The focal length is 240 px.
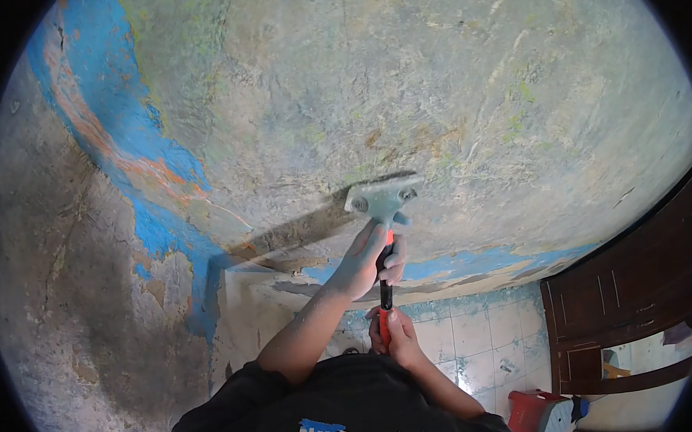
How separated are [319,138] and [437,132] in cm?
12.2

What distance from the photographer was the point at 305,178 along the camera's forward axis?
29.0 centimetres

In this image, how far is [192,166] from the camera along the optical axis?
0.797 feet

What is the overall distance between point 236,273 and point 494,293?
1.732 m

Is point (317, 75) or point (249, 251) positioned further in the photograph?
point (249, 251)

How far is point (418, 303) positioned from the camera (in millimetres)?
1476

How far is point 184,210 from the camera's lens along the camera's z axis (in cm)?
33.3

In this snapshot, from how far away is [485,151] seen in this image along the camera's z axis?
0.835ft

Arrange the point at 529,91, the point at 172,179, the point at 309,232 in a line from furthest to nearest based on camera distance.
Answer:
the point at 309,232 > the point at 172,179 > the point at 529,91

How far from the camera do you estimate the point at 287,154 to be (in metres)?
0.250

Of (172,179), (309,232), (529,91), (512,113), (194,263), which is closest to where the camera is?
(529,91)

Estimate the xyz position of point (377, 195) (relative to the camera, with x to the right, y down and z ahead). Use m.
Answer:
(0.039, -0.025, 0.297)

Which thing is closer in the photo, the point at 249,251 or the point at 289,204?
the point at 289,204

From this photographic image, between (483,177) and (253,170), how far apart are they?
0.306m

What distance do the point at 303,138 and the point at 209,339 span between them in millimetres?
532

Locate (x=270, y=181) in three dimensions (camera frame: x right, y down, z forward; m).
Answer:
(-0.094, -0.044, 0.290)

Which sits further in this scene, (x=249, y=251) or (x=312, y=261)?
(x=312, y=261)

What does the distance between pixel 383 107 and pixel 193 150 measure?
20.6 cm

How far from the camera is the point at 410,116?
0.212 meters

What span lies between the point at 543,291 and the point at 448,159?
207.2cm

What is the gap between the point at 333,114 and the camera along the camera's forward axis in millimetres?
208

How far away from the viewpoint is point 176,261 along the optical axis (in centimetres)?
40.3

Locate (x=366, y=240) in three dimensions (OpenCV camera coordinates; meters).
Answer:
(0.026, 0.031, 0.314)
